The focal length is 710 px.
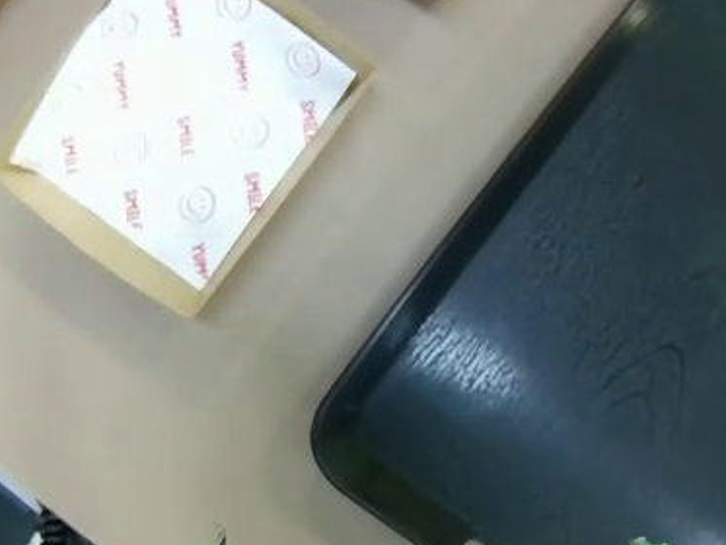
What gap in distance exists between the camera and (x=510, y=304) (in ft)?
1.120

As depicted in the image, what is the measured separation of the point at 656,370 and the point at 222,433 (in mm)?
226

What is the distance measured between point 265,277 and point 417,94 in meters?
0.118

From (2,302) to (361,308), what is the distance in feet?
0.614

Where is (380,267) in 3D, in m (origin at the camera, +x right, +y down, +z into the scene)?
(0.008, -0.002, 0.346)

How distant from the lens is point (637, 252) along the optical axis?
346 millimetres

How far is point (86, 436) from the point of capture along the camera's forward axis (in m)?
0.337

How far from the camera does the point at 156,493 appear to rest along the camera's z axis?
337mm

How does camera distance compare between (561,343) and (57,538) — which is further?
(57,538)

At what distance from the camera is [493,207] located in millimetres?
339

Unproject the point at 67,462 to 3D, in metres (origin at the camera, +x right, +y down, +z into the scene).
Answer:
(-0.155, 0.094, 0.336)

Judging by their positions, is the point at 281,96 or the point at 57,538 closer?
the point at 281,96

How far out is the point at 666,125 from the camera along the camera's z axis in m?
0.349

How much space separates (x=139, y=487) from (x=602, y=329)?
25.0 cm

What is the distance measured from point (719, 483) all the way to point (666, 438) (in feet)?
0.152

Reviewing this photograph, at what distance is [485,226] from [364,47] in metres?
0.110

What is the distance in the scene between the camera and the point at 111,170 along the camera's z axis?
13.40 inches

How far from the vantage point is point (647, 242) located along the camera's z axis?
34.6 cm

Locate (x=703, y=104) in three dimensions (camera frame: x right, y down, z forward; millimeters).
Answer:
(184, -97, 351)

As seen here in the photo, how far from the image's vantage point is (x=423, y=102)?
34.9cm
